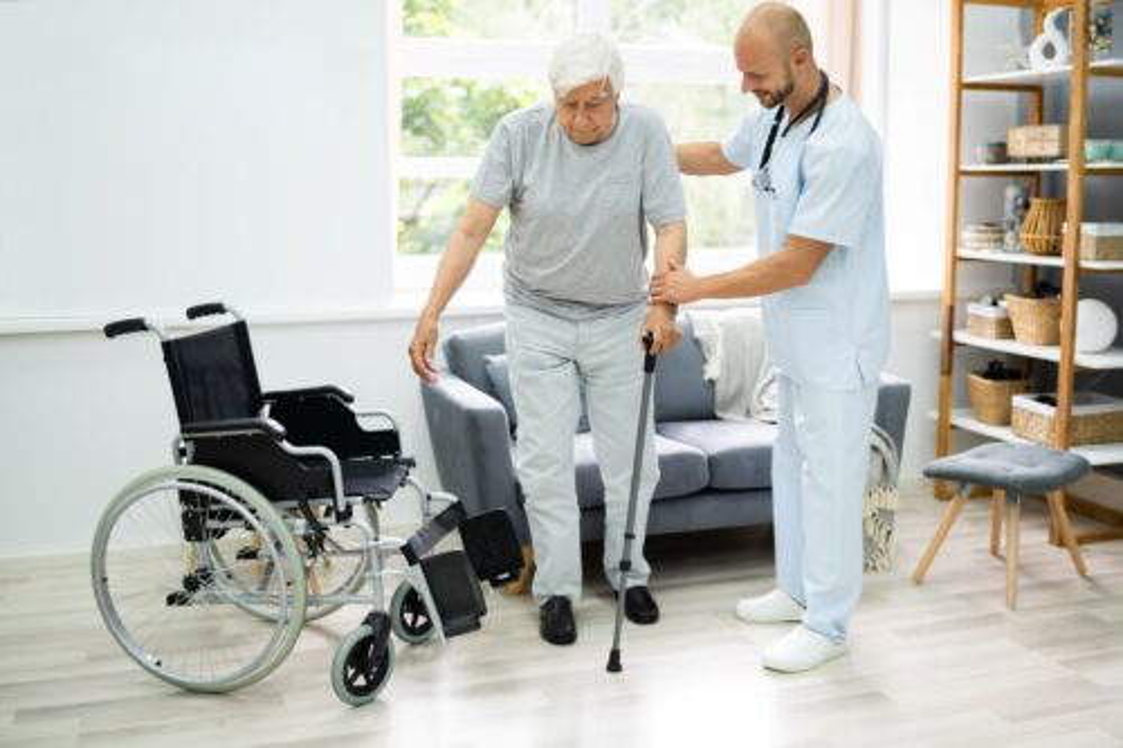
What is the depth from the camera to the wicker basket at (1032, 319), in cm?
409.0
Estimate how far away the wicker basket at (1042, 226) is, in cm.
406.6
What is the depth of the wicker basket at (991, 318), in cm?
431.6
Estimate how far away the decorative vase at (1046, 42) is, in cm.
401.4
